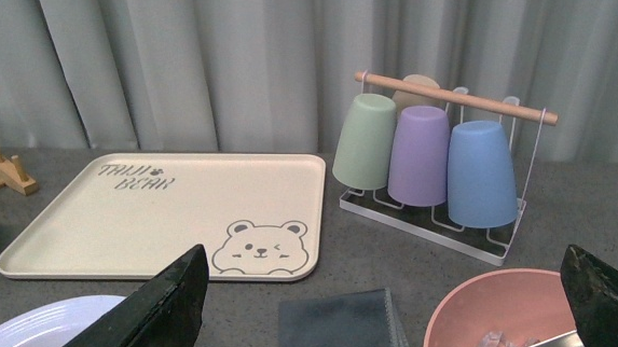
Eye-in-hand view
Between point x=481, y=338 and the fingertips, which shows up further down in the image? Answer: point x=481, y=338
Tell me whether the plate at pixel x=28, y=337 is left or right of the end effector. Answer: left
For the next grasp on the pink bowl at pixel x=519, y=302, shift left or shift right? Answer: right
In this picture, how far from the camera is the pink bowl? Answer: 38 cm
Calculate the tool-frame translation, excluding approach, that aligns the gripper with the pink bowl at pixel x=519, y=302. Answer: right 15 cm / down 23 cm
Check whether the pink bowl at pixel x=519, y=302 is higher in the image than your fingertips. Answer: no
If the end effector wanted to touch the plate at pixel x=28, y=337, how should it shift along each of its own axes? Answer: left 30 cm / down 27 cm / forward 18 cm
